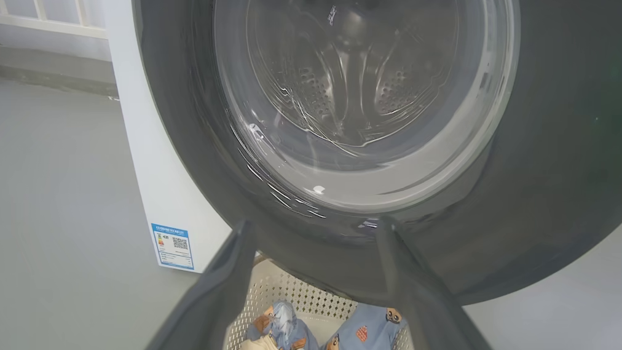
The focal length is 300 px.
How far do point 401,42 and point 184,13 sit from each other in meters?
0.26

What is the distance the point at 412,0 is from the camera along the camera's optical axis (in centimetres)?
35.6

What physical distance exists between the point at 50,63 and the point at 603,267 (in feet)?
7.40

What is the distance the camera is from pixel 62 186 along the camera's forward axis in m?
0.82

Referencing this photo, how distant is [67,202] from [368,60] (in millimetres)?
807

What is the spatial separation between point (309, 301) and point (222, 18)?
0.48 meters

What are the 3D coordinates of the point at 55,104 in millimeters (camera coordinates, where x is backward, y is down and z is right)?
(-1221, -273, -995)

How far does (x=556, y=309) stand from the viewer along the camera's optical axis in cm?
66.6

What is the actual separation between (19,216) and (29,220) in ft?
0.10

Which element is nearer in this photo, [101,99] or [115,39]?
[115,39]

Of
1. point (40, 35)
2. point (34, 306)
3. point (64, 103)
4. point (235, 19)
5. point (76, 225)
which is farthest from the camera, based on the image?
point (40, 35)

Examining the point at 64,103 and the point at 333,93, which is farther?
the point at 64,103

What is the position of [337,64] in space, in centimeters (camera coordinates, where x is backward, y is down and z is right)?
(-41.4, -14.7, 3.7)

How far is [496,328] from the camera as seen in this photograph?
604 millimetres

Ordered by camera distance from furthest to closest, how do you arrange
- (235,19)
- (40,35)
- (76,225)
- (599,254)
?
(40,35)
(599,254)
(76,225)
(235,19)

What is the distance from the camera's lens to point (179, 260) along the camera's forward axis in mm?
596

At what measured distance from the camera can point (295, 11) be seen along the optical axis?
383 mm

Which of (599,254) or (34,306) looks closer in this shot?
(34,306)

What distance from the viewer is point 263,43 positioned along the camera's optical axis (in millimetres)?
402

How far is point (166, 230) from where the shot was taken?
0.56 metres

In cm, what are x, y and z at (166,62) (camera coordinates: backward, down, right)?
(-37.2, -13.2, -16.9)

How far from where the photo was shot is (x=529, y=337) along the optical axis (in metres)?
0.59

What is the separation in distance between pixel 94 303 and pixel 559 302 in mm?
1025
